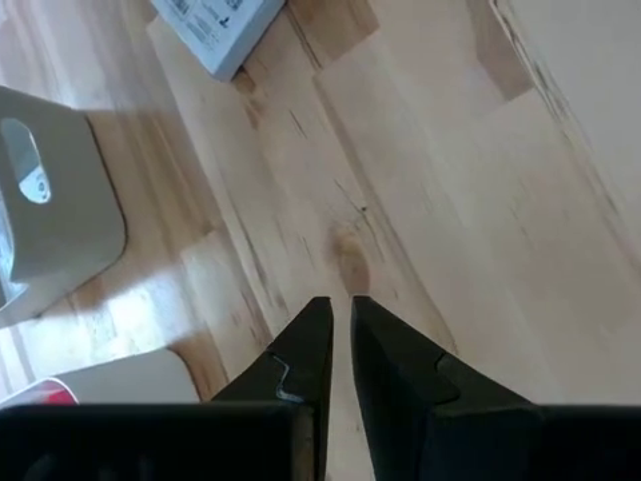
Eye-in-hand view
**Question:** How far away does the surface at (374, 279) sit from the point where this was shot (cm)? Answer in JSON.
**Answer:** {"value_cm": 22.4}

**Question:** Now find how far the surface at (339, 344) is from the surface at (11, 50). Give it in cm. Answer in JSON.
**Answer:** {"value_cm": 37.8}

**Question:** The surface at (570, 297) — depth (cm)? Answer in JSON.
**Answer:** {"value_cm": 18.4}

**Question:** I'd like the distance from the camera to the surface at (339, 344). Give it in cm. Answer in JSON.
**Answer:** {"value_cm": 23.8}

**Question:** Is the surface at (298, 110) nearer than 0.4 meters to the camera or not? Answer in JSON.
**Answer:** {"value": true}

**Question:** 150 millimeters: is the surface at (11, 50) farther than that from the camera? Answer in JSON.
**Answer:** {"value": true}

